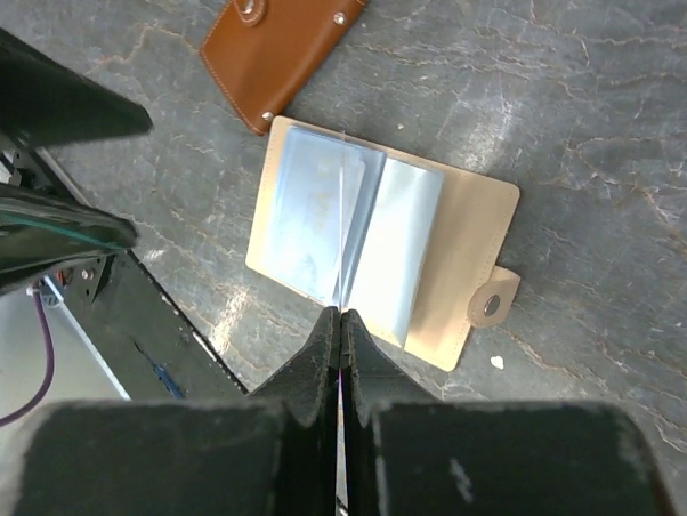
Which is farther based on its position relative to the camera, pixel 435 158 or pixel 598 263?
pixel 435 158

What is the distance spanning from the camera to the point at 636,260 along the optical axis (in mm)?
193

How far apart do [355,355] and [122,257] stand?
366mm

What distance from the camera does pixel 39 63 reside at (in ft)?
0.617

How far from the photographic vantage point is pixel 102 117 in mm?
210

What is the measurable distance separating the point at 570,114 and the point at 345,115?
0.122m

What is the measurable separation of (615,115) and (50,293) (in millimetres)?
537

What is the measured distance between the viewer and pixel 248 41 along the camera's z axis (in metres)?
0.281

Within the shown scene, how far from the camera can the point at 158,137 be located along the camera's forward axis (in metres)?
0.363

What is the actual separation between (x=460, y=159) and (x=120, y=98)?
6.59 inches

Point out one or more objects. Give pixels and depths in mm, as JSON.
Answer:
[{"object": "brown wallet", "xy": [281, 41], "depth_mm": 268}, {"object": "card", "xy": [344, 217], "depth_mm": 260}]

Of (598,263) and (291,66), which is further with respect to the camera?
(291,66)

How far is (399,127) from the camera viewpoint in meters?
0.248

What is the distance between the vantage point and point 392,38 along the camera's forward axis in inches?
9.66

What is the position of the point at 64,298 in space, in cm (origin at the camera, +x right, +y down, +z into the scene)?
(-29.2, 4.2, 46.5)

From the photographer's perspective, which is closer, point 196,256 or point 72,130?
point 72,130

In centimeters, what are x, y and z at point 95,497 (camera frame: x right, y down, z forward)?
(-1.7, 1.6, 3.0)

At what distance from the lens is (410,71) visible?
241 millimetres
